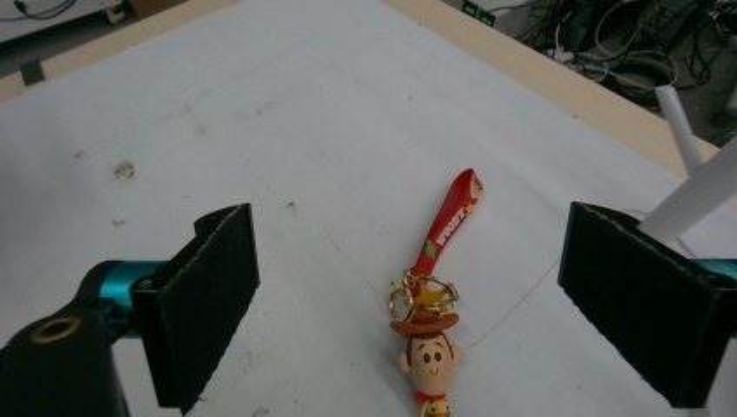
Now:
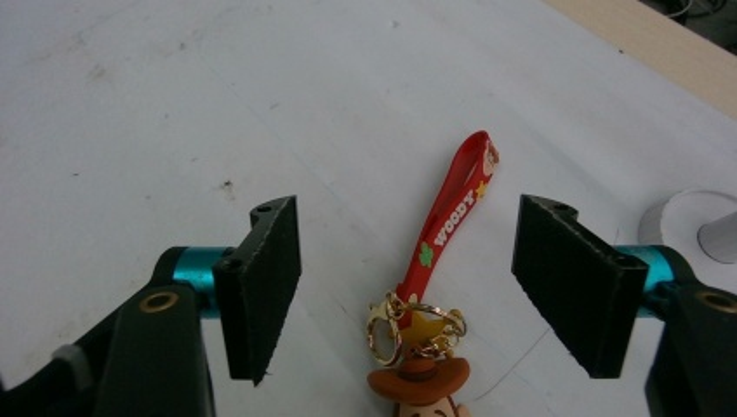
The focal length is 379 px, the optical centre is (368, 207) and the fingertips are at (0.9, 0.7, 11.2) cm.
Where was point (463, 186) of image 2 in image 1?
[456, 204]
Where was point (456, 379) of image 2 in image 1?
[449, 322]
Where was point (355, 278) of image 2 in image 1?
[380, 267]
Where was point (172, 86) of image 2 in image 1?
[252, 139]
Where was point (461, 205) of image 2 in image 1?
[455, 217]
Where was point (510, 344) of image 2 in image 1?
[491, 312]
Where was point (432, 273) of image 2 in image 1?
[436, 262]
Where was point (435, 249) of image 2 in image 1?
[437, 246]
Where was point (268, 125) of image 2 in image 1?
[320, 166]
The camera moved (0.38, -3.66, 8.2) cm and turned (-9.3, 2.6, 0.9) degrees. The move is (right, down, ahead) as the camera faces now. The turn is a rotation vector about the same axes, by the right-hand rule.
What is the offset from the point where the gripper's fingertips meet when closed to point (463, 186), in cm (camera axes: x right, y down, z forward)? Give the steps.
In image 1: (456, 204)
Lens distortion: small
Corrected for the turn = (456, 204) rotated by (9.3, -2.6, -0.9) degrees = (439, 141)
Shift in y = 141 - 186 = -45 px
Pixels from centre = 141 - 207 = -66 px
Depth = (focal length * move down - pixels from centre * move ahead) / shift = (379 * (-3.66) - (-66) * 8.2) / (-45) = (-1387.14 - (-541.2)) / (-45) = -845.94 / (-45) = 18.8 cm
Right of the camera = (x - centre x) * depth / focal length = (463 - 368) * 18.8 / 379 = 4.7 cm
Down from the camera = (y - centre y) * depth / focal length = (186 - 207) * 18.8 / 379 = -1.0 cm
From the fingertips = (right, down, depth) - fingertips = (4.7, -1.0, 18.8) - (0.9, 0.7, 11.2) = (3.8, -1.7, 7.6) cm
Would the fingertips close on that exact spot? no
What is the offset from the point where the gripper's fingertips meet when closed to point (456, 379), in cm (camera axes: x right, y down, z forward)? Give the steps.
In image 1: (449, 322)
Lens distortion: small
Corrected for the turn = (449, 322) rotated by (9.3, -2.6, -0.9) degrees = (430, 256)
Shift in y = 256 - 379 = -123 px
Pixels from centre = 256 - 207 = 49 px
Depth = (focal length * move down - pixels from centre * move ahead) / shift = (379 * (-3.66) - 49 * 8.2) / (-123) = (-1387.14 - 401.8) / (-123) = -1788.94 / (-123) = 14.5 cm
Right of the camera = (x - centre x) * depth / focal length = (456 - 368) * 14.5 / 379 = 3.4 cm
Down from the camera = (y - centre y) * depth / focal length = (379 - 207) * 14.5 / 379 = 6.6 cm
From the fingertips = (right, down, depth) - fingertips = (3.4, 6.6, 14.5) - (0.9, 0.7, 11.2) = (2.5, 5.9, 3.3) cm
Would the fingertips close on that exact spot? no
